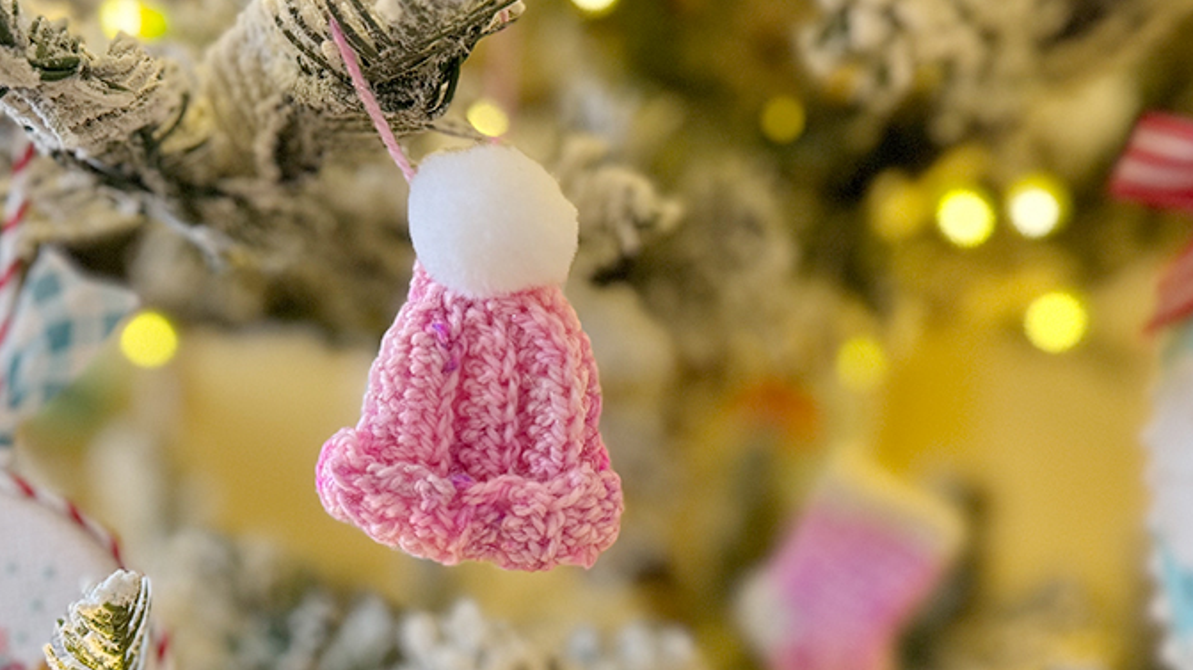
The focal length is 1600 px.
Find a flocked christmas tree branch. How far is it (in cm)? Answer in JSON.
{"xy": [43, 68], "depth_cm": 23.6}
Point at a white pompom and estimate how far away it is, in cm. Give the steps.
Pixel: (491, 223)
Edge pixels: (411, 189), (571, 256)
Size in pixels = √((571 - 411)² + (256 - 189)²) = 173 px
True size ≈ 2.7 cm
Depth = focal length × true size / size in pixels = 1600 × 2.7 / 173 = 25.0 cm
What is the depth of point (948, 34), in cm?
33.2
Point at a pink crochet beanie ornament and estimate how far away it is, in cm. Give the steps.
Pixel: (477, 379)
Edge pixels: (336, 23), (491, 562)
Size in pixels = √((491 - 336)² + (562 - 23)²) = 561 px
True size ≈ 8.7 cm
Depth = focal length × true size / size in pixels = 1600 × 8.7 / 561 = 24.8 cm
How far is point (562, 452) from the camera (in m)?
0.247
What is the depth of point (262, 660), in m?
0.366
